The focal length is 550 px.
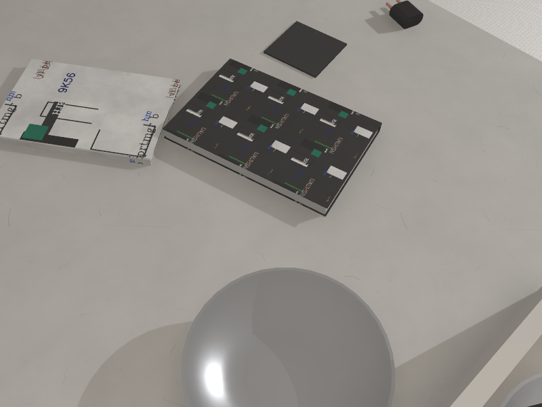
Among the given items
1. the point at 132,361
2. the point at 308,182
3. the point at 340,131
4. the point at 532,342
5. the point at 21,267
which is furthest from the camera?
the point at 340,131

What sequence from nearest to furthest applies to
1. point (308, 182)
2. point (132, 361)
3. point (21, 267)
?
point (132, 361) < point (21, 267) < point (308, 182)

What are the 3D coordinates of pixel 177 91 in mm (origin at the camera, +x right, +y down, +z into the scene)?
(-119, -143, 699)

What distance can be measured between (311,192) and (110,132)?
24.7 cm

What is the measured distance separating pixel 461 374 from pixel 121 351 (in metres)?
0.312

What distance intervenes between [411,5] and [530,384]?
1.795 ft

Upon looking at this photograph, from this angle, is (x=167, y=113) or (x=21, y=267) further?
(x=167, y=113)

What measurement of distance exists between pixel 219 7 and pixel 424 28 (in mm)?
300

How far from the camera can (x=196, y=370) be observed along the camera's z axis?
0.469m

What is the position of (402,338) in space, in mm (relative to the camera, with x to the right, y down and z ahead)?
(125, 127, 521)

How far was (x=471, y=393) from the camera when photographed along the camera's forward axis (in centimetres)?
32.3

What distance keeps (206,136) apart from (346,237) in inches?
7.81

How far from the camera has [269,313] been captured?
52.0 cm

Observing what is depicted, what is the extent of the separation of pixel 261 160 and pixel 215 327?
205mm

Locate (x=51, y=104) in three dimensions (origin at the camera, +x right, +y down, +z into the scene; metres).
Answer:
(-0.265, -0.119, 0.664)

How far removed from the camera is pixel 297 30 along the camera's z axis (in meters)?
0.777

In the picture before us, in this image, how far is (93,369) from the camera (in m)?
0.492

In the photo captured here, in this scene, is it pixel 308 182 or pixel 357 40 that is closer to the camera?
pixel 308 182

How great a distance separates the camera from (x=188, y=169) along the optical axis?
2.061 ft

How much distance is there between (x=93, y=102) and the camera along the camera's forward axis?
26.36 inches

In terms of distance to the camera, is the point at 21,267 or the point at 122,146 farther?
the point at 122,146

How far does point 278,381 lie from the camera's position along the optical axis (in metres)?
0.488

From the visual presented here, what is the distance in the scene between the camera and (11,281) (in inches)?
21.20
